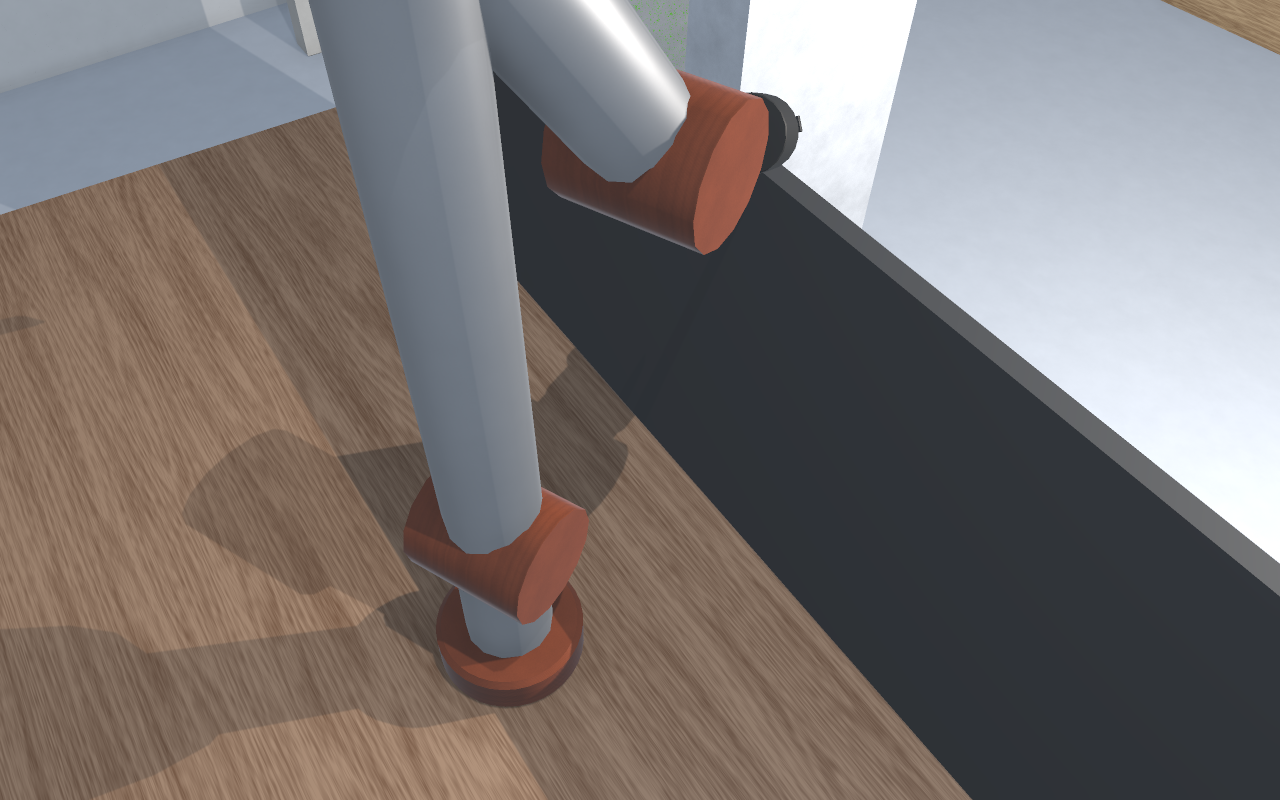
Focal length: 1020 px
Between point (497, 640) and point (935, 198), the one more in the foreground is point (497, 640).
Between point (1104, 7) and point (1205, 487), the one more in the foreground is point (1205, 487).
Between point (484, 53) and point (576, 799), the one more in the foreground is point (484, 53).
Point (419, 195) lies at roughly 40.7 cm from the camera.
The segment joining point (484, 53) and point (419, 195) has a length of 6.1 cm.
